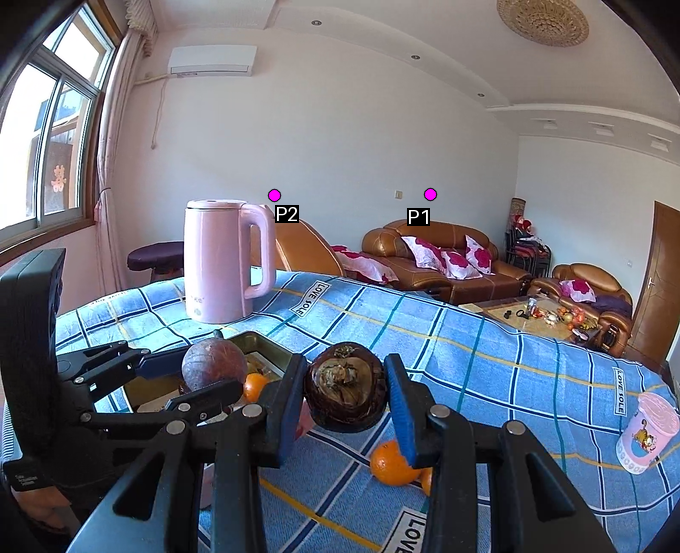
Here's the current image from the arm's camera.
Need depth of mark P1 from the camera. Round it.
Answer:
113 in
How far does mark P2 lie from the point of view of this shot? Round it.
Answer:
86 in
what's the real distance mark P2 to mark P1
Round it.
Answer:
72 in
